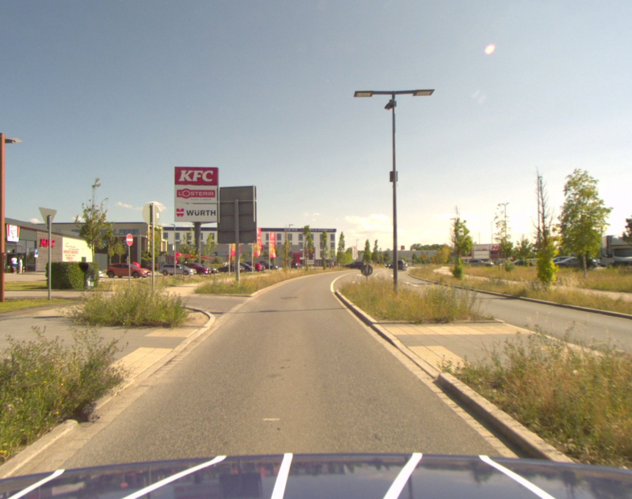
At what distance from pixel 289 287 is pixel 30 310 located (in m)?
14.9

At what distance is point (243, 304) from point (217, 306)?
48.2 inches

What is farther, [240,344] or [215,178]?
[215,178]

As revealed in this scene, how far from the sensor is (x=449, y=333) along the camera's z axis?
8409 millimetres

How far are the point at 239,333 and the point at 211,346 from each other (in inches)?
52.2

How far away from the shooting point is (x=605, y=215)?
24.8m

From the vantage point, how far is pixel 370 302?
11.7 metres

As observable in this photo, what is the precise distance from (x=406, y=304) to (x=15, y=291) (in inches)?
740

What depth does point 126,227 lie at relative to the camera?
75.2m

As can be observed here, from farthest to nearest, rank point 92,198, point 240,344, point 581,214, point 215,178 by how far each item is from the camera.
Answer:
point 215,178 → point 581,214 → point 92,198 → point 240,344

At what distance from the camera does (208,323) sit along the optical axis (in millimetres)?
9941

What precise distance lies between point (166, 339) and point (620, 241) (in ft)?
127

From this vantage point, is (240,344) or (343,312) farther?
(343,312)

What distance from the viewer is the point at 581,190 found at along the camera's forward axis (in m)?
25.4

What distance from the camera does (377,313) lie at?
35.7ft

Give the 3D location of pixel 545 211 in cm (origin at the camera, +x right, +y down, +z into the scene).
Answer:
(965, -159, 1702)

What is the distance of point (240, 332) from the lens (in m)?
8.99

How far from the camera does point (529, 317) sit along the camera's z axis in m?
11.8

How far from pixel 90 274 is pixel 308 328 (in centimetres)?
1404

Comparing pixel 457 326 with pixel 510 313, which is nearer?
pixel 457 326

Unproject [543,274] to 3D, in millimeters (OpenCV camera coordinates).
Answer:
(9524, 1074, 16841)

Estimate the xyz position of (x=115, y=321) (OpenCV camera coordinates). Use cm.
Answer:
(-460, 163, 829)

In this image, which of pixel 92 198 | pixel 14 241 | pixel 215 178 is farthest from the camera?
pixel 215 178
